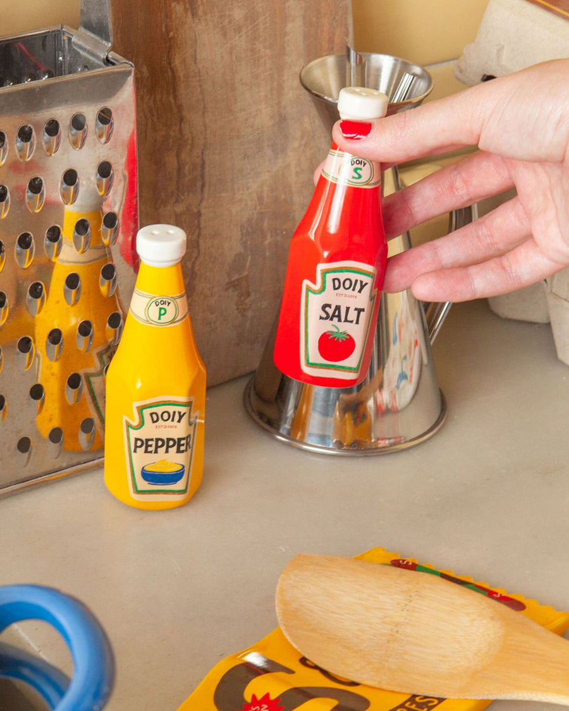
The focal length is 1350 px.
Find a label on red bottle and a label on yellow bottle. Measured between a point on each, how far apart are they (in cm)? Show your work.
Label on red bottle: at (337, 320), depth ≈ 54.6 cm
Label on yellow bottle: at (160, 448), depth ≈ 55.1 cm
Offset across the image ≈ 8.8 cm
Depth offset = 55.1 − 54.6 = 0.5 cm
Distance = √(offset across the image² + depth offset²) = √(8.8² + 0.5²) = 8.8 cm
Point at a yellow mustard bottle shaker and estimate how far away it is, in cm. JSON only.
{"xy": [155, 385], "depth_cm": 53.9}
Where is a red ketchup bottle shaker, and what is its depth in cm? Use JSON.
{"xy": [336, 266], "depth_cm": 53.8}
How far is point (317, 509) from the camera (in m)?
0.58
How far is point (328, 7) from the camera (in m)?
0.62
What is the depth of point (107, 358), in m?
0.57
